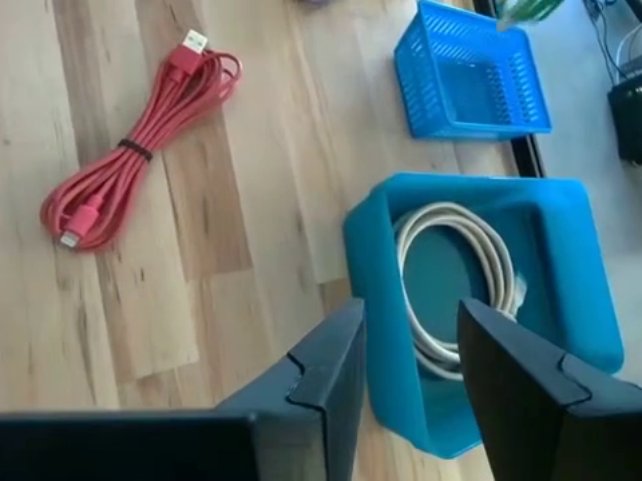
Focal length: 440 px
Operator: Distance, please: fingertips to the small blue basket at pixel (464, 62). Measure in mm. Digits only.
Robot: 405
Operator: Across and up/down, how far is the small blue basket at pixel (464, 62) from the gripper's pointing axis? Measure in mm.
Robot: right by 80, up by 70
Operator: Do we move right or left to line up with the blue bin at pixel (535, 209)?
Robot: right
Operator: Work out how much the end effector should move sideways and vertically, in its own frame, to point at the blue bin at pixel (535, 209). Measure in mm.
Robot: right by 153, down by 73
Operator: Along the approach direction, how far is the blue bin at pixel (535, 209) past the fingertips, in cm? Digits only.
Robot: 33.5
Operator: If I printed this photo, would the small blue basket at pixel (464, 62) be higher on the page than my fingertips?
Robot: yes
